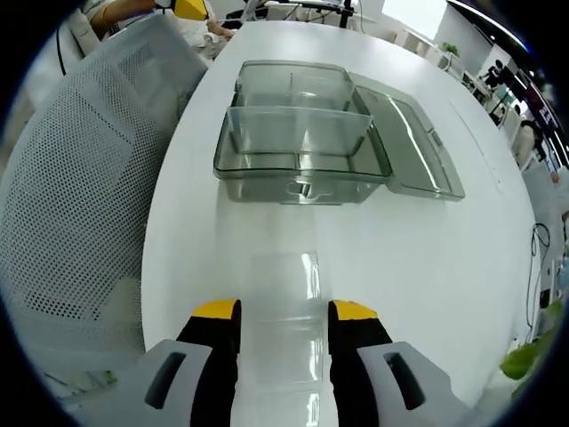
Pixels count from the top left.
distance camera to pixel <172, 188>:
15 cm
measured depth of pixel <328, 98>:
20 cm
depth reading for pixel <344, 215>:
15 cm
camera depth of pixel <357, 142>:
15 cm
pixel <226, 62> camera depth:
24 cm
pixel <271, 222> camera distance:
14 cm
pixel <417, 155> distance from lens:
15 cm
